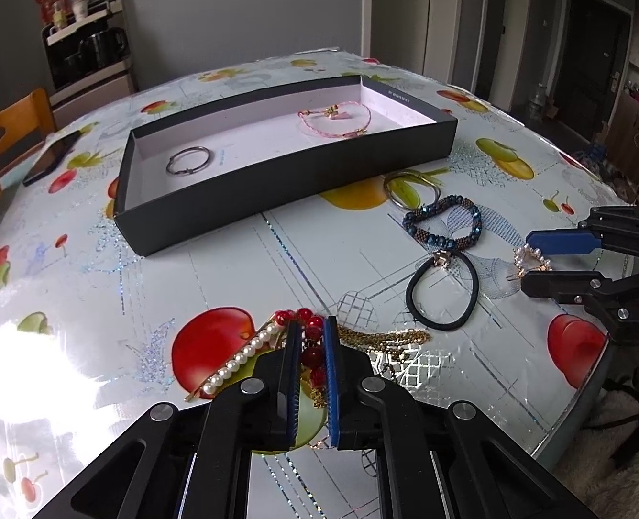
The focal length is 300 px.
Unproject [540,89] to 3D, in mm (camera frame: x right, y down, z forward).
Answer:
(2558, -1947, 2243)

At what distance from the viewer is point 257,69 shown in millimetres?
527

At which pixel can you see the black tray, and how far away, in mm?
[295,180], 202 mm

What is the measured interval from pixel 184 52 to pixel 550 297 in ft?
5.13

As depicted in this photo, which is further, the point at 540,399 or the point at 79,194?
the point at 79,194

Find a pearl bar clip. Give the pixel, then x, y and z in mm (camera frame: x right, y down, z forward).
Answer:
(237, 361), at (-39, 50, 133)

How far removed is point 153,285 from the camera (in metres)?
0.17

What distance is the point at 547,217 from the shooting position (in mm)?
208

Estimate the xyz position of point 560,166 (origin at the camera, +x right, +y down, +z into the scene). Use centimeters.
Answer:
(31.8, -12.1, 27.6)

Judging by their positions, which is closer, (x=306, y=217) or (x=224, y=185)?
(x=224, y=185)

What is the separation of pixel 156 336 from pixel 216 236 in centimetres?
8.1

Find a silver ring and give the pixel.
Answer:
(188, 160)

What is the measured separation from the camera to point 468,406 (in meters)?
0.07

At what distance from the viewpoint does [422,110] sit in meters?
0.27

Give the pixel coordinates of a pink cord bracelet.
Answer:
(336, 120)

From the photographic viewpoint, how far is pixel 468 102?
1.294 ft

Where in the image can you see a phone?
[51, 156]

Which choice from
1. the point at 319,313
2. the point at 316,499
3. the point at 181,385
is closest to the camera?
the point at 316,499

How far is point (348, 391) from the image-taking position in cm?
7.9

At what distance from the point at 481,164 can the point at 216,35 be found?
4.679ft

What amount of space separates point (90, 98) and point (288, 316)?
1.17 meters

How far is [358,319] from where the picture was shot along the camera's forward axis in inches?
6.02
